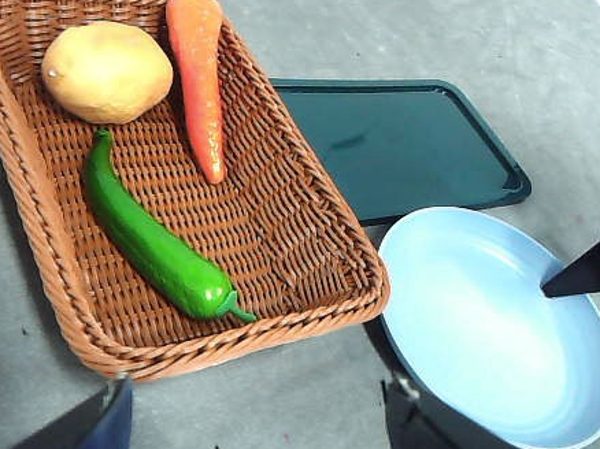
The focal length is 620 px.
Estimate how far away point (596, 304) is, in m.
0.537
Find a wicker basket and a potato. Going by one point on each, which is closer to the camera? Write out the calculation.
Wicker basket: at (19, 188), depth: about 31.1 cm
Potato: at (108, 73), depth: about 38.5 cm
Comparison: 31.1 < 38.5
Closer: wicker basket
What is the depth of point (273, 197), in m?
0.419
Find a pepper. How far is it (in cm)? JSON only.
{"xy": [150, 234], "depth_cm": 35.1}
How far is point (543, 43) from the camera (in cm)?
82.1
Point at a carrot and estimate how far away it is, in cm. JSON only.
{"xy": [195, 73], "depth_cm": 43.0}
